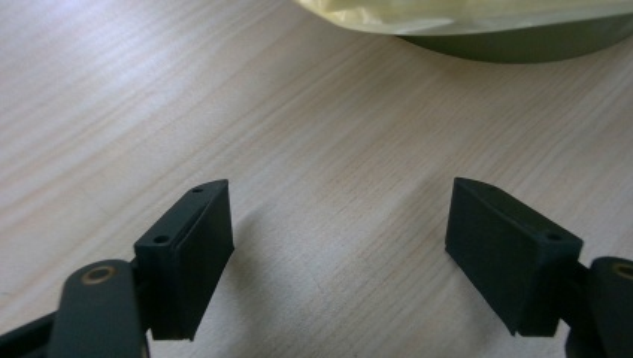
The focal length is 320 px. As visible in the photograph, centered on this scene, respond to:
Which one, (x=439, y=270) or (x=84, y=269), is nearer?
(x=84, y=269)

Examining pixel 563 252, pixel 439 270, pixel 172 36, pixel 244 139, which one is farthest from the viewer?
pixel 172 36

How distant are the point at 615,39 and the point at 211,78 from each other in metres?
0.170

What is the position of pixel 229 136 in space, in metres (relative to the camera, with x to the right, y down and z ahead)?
(-0.034, -0.016, 0.127)

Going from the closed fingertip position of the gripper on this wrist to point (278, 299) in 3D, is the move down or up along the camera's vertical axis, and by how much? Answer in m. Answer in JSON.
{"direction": "down", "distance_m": 0.031}

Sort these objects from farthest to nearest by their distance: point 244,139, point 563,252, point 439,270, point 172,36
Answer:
point 172,36 > point 244,139 > point 439,270 > point 563,252

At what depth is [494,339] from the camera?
93 millimetres

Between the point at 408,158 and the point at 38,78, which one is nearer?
the point at 408,158

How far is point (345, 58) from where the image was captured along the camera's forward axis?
0.463 ft

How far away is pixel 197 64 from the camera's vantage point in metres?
0.144

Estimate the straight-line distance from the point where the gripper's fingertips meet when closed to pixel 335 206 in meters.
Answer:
0.005

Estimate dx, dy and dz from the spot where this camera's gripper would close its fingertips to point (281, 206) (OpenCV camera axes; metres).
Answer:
(-0.023, 0.003, 0.002)

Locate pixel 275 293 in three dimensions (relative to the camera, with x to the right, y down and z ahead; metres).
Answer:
(-0.013, 0.037, 0.103)

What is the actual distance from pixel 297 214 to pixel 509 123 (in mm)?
89

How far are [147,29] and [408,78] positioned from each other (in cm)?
12.5

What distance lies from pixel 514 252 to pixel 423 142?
0.207 feet

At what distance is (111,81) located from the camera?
14.2 centimetres

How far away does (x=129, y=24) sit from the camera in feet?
0.514

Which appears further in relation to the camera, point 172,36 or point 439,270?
point 172,36

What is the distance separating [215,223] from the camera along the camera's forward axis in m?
0.085

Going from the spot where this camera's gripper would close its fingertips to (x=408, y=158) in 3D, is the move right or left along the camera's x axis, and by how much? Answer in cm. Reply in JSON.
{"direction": "right", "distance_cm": 2.4}

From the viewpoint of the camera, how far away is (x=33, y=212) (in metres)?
0.118

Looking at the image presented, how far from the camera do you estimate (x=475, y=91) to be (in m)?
0.131

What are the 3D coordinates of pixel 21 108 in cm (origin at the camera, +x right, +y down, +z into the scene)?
(-12.6, -3.0, 13.8)

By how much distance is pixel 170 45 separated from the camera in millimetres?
149

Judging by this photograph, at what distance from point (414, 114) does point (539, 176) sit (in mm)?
50

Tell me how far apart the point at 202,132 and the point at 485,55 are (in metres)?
0.121
